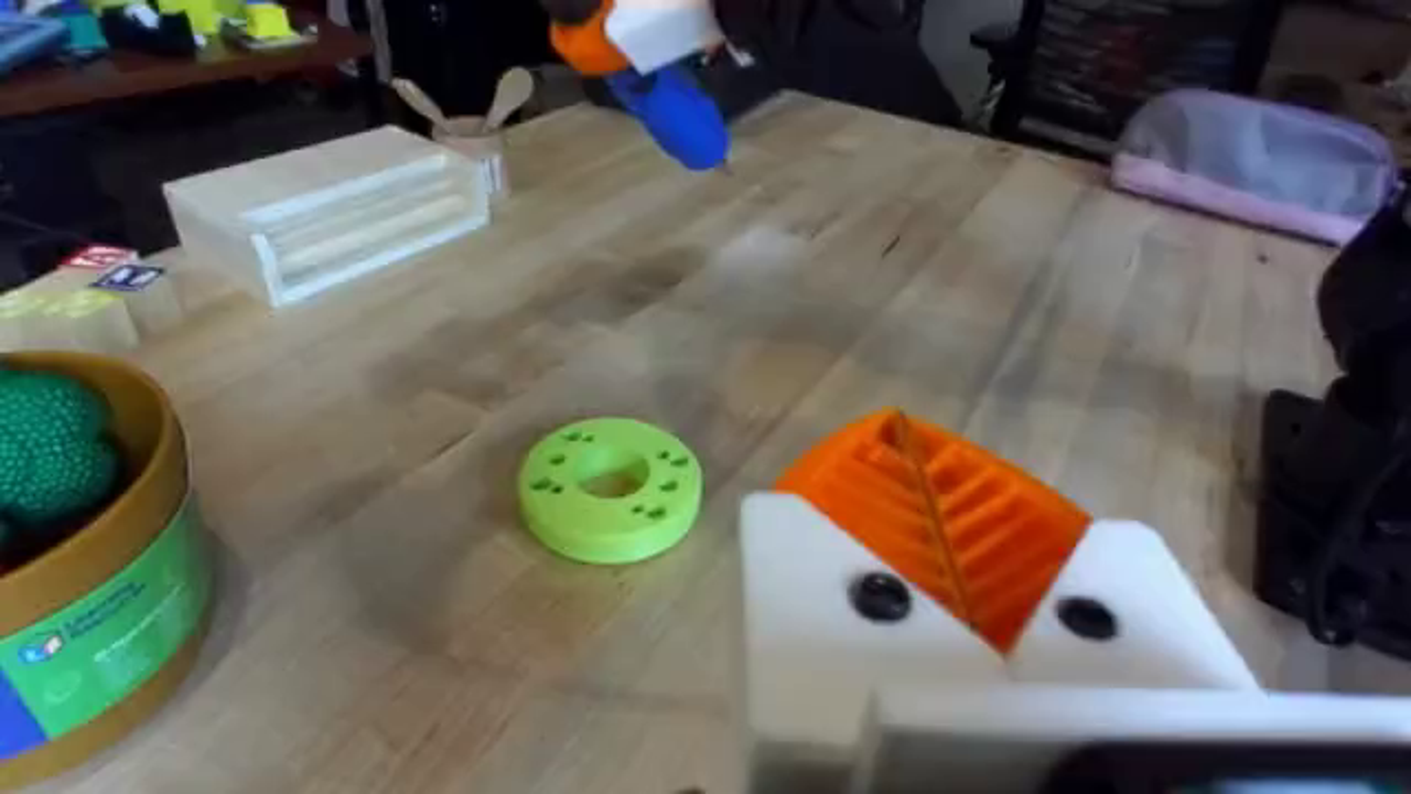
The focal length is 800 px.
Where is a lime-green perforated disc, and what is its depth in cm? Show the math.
Pixel: (609, 473)
Opposite edges: (519, 490), (699, 490)
Size in the image = 699 - 519 = 180 px
True size: about 8.7 cm
Depth = focal length * true size / size in the image = 800 * 8.7 / 180 = 38.7 cm
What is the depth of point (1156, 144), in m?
0.79
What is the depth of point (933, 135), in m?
0.93
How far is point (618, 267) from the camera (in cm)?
61.7
